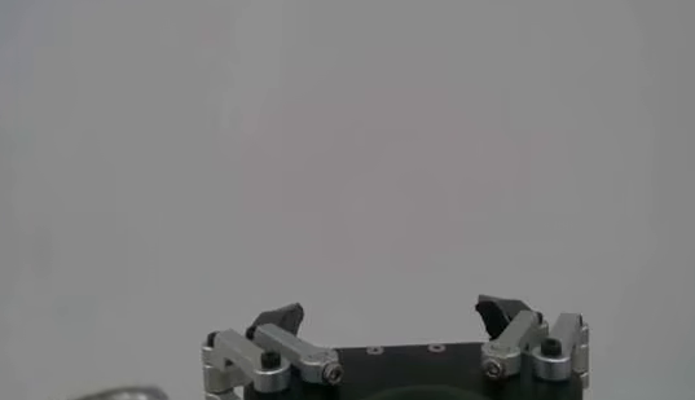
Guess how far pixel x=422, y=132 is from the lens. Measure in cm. 43.9 cm.
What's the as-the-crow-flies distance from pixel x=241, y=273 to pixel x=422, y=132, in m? 0.274 m.
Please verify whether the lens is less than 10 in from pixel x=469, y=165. No.
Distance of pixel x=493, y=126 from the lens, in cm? 42.0 cm.
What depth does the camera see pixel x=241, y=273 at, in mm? 524 mm.
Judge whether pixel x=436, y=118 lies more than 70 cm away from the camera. No.
